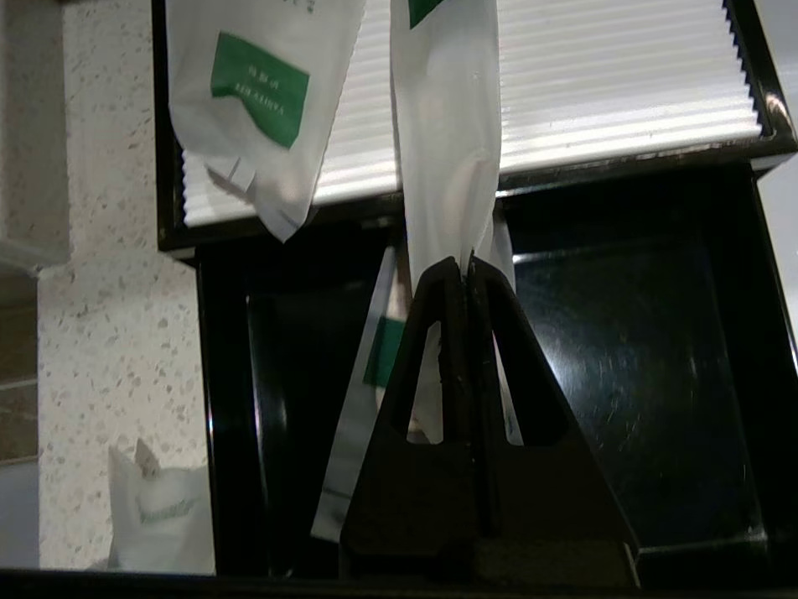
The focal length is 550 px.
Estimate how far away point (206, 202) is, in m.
0.187
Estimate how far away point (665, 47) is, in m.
0.185
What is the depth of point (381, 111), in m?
0.189
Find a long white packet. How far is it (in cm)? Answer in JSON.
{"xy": [257, 46], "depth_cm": 16.4}
